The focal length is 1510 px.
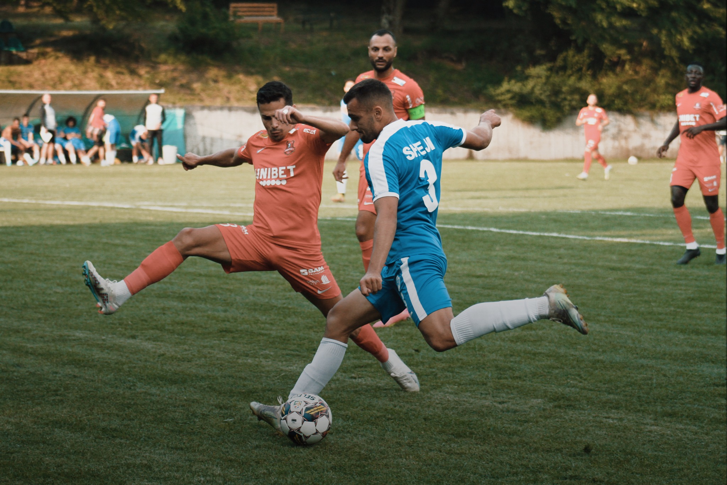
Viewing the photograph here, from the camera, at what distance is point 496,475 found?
6.86 metres

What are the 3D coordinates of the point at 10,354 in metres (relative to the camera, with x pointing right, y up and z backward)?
(-2.33, -0.74, -9.98)

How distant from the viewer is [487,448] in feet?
24.6

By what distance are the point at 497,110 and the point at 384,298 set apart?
205ft

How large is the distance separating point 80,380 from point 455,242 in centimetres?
1190

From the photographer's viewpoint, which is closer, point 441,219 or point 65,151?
point 441,219

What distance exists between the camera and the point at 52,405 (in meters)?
8.20

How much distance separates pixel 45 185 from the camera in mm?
33687

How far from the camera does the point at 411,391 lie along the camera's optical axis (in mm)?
9180

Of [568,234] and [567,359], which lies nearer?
[567,359]

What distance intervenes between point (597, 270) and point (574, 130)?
52484 mm

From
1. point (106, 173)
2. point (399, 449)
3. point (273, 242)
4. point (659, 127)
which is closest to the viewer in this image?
point (399, 449)

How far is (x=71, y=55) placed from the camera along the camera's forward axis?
224ft

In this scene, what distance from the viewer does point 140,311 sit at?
41.5ft

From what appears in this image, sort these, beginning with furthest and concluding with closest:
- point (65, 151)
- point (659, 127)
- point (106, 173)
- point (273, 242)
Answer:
point (659, 127)
point (65, 151)
point (106, 173)
point (273, 242)

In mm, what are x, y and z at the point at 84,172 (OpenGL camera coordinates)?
(-7806, 1968, -42250)

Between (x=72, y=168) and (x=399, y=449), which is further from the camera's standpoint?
(x=72, y=168)

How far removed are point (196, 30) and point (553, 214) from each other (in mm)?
44513

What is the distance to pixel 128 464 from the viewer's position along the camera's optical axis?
6816 millimetres

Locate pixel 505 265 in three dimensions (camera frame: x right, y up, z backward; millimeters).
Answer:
(1656, -265, -17625)

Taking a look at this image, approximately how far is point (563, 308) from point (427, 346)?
419 centimetres

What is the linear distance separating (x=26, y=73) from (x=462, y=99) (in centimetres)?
2170

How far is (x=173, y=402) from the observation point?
27.8ft
